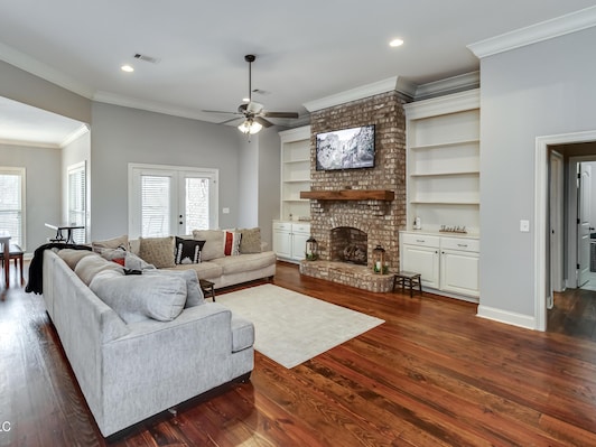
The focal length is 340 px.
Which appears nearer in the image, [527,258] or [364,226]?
[527,258]

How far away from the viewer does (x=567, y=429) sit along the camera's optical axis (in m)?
2.22

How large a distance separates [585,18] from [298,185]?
545 cm

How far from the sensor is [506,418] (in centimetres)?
231

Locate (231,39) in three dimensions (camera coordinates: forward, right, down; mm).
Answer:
(3812, -771, -2104)

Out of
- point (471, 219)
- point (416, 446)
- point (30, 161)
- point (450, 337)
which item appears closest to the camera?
point (416, 446)

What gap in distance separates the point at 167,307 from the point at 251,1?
2802 millimetres

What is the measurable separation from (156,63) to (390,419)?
4.77 m

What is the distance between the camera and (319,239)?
21.8 ft

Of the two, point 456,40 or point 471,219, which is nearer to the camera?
point 456,40

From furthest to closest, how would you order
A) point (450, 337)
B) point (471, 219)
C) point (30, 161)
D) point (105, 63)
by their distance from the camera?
point (30, 161), point (471, 219), point (105, 63), point (450, 337)

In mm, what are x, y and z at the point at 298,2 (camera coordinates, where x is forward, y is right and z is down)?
(3149, -2, -2062)

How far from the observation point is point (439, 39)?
13.1 feet

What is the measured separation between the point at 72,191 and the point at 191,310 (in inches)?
257

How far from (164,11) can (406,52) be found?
287 cm

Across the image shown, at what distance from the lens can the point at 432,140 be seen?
5.63 meters

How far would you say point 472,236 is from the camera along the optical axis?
4.83 metres

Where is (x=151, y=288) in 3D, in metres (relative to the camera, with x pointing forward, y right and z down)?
(2.17, -0.97, 0.43)

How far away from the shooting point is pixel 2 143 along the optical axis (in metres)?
7.39

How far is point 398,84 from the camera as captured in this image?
5.26 meters

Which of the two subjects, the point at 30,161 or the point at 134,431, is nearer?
the point at 134,431

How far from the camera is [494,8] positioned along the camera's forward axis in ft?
11.1

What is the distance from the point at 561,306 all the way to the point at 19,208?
1072 cm
